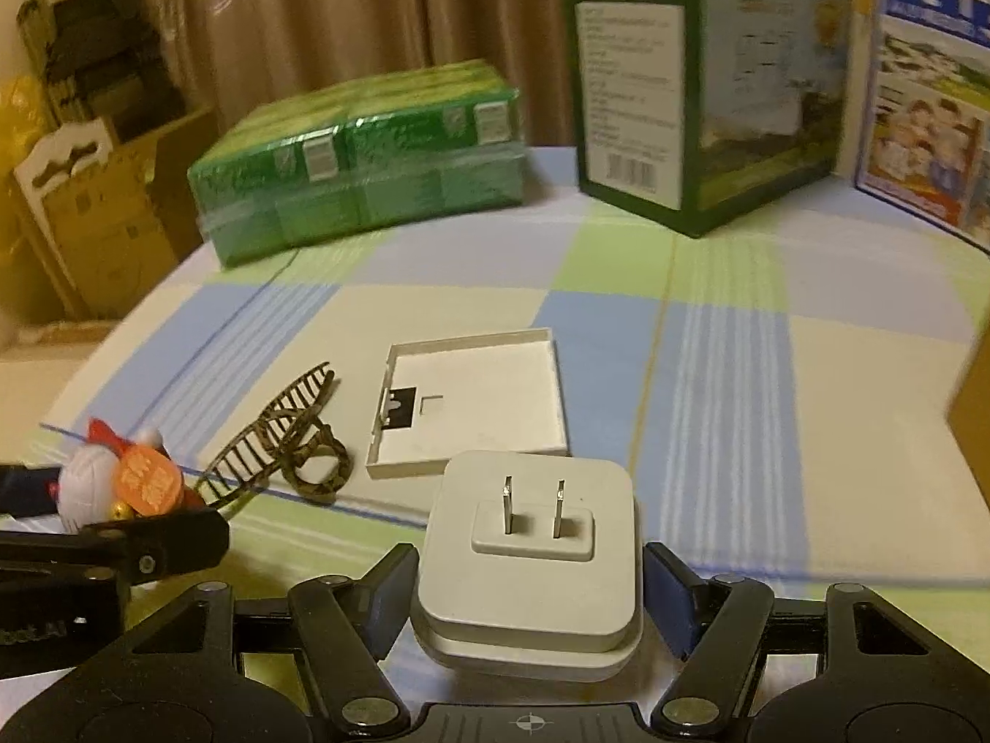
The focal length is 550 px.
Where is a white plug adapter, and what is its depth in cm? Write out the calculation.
Position in the image: (528, 578)
Edges: (420, 556), (639, 575)
Apparent span = √((639 - 420)² + (575 - 556)²) = 220 px
Real span ≈ 5.0 cm
Distance from the camera = focal length × real span / apparent span = 550 × 5.0 / 220 = 12.5 cm
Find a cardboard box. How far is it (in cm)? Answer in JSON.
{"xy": [707, 69], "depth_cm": 28.0}
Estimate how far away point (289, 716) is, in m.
0.053
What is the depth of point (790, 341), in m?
0.280
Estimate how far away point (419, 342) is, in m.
0.290
